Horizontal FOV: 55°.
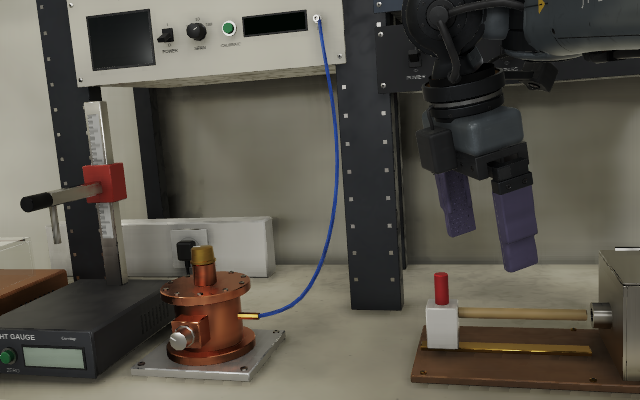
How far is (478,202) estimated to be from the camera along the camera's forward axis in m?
1.227

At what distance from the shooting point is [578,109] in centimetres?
115.2

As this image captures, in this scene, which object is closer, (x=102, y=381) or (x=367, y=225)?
(x=102, y=381)

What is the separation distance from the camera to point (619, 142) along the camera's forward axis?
1.143m

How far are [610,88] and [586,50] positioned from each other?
82.6 cm

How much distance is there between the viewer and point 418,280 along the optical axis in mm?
1153

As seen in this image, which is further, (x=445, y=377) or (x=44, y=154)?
(x=44, y=154)

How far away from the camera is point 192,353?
2.673ft

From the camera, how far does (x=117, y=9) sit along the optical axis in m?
1.028

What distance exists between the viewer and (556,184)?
3.883 feet

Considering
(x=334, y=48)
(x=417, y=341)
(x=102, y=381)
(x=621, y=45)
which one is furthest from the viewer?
(x=334, y=48)

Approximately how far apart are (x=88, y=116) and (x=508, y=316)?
2.274 feet

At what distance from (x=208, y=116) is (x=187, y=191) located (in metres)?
0.179

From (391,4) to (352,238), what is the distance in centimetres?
36.8

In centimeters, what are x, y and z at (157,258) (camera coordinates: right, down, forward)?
(-34.5, 12.4, 129.7)

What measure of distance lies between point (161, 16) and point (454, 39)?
66.7 cm

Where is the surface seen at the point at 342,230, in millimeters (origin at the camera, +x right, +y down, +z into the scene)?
(48, 65, 1309)

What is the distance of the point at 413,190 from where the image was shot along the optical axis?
4.121 feet

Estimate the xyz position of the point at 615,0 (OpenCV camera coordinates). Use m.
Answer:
(0.156, -0.106, 0.323)

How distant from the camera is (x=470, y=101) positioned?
502 millimetres

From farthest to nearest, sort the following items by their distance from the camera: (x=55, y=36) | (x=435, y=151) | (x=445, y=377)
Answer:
(x=55, y=36) > (x=445, y=377) > (x=435, y=151)

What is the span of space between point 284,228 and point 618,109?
2.312ft

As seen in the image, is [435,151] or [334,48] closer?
[435,151]
